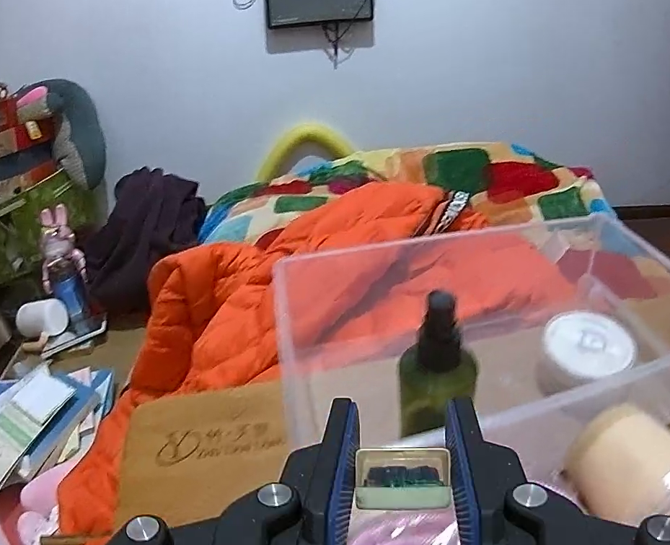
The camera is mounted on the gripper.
### Work out how far the small green tin at (403,477) is from the cream-colored jar at (643,468).
Close to 123 millimetres.

### Work out how far the point at (667,452) is from the white round jar at (585,353).
Roughly 104 millimetres in a straight line.

### I need to know which is nearer the camera, the white round jar at (585,353) or the cream-colored jar at (643,468).
Pretty sure it's the cream-colored jar.

### Camera distance of the point at (633,501)?
Estimated at 135 millimetres.

### Could you estimate how far the small green tin at (403,477) is from the camera?
Looks like 104 millimetres.

### The dark green spray bottle at (438,371) to the point at (195,113), how far?
Straight line: 1731 millimetres.

### Distance from camera to the dark green spray bottle at (438,371): does it exceed 100 millimetres? Return a boolean.
True

